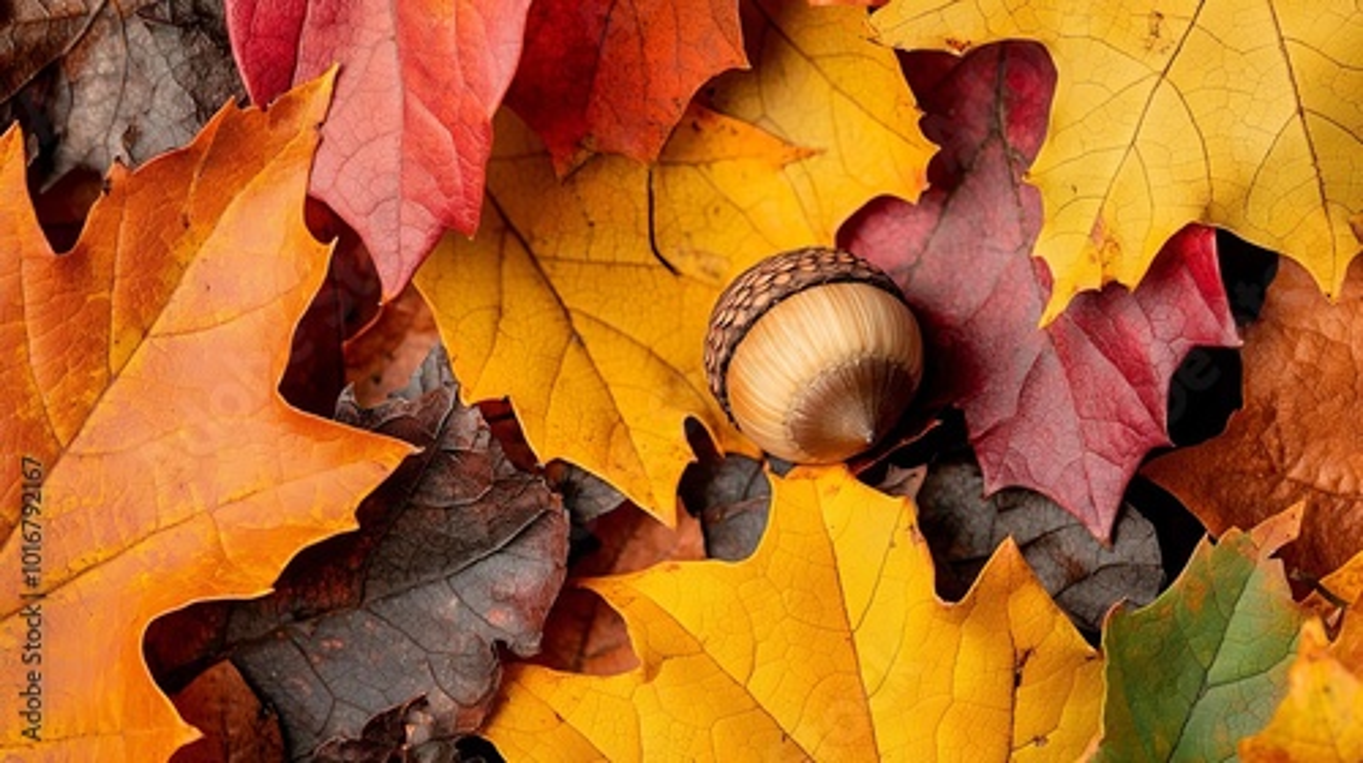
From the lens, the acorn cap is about 259 mm away.
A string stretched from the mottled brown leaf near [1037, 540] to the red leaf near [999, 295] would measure 25 mm.
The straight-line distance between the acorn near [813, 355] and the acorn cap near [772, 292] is 8 mm.
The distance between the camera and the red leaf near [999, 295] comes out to 265 mm.
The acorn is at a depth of 257 mm.
